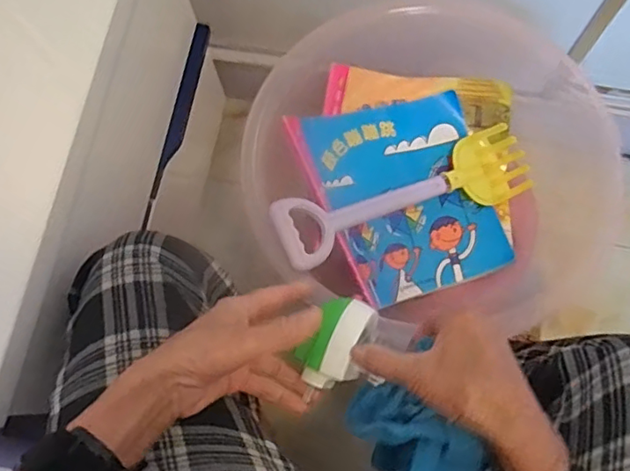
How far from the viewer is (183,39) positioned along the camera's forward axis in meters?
0.70

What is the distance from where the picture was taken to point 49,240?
0.45 m

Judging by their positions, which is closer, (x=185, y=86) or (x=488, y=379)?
(x=488, y=379)

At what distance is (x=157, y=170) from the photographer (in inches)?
26.93

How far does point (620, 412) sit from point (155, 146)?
0.53m

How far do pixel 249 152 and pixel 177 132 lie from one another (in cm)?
17.2

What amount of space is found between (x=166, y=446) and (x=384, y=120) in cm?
43.2

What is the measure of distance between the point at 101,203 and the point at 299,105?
0.23m

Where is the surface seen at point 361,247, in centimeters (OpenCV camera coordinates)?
(5.0, 1.3, 61.2)

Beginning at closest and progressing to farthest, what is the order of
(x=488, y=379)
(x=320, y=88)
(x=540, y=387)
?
(x=488, y=379), (x=540, y=387), (x=320, y=88)

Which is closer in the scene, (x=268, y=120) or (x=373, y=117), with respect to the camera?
(x=268, y=120)

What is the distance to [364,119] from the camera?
0.66 m

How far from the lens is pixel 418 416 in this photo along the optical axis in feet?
1.28

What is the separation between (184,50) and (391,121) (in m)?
0.27

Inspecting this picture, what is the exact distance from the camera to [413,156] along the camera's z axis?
0.68 metres

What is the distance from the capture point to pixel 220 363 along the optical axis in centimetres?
38.6

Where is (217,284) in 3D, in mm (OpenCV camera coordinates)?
(-86, 43, 507)

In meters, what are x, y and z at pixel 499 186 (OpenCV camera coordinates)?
(0.222, -0.059, 0.687)

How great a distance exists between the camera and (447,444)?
380 mm

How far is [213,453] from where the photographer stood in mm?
406

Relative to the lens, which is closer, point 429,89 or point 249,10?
point 429,89

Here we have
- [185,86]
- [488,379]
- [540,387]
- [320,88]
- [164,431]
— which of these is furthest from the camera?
[185,86]

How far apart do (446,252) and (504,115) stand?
0.18 meters
